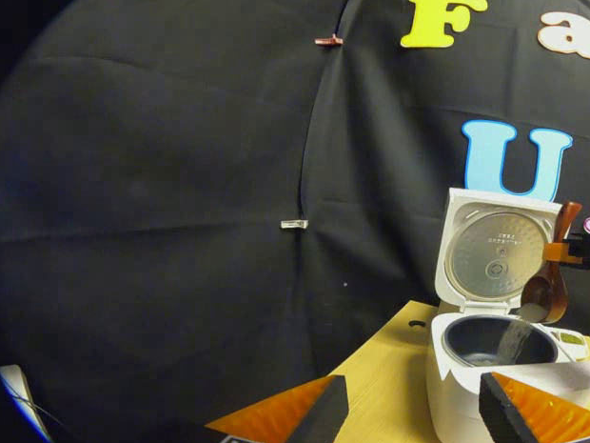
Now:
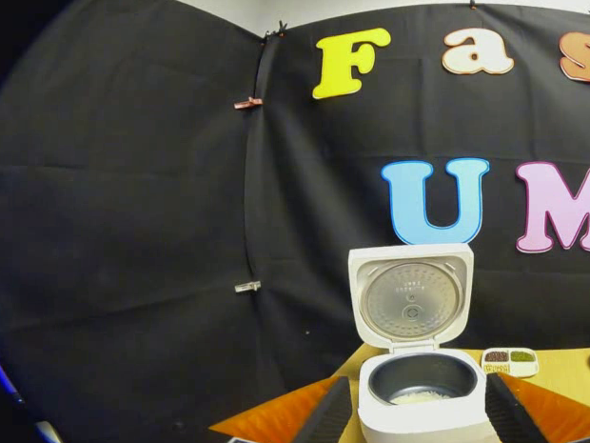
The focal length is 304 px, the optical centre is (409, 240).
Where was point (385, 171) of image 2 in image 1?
[467, 127]
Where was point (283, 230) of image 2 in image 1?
[343, 172]
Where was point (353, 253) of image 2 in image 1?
[454, 192]
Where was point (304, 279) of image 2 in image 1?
[357, 225]
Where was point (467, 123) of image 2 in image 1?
[555, 98]
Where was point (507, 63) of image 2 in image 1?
out of view
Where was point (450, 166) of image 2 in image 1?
[534, 134]
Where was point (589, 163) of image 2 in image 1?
out of view
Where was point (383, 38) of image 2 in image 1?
[480, 4]
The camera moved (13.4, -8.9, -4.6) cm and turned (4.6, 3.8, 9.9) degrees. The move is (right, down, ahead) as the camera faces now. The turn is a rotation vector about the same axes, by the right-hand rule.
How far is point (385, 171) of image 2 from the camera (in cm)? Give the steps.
Same point in image 1: (467, 127)
Lens distortion: too large to triangulate
Depth by eye ~ 94.7 cm
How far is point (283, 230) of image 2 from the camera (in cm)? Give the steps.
Same point in image 1: (343, 172)
Lens distortion: too large to triangulate
Depth by eye ~ 102.2 cm
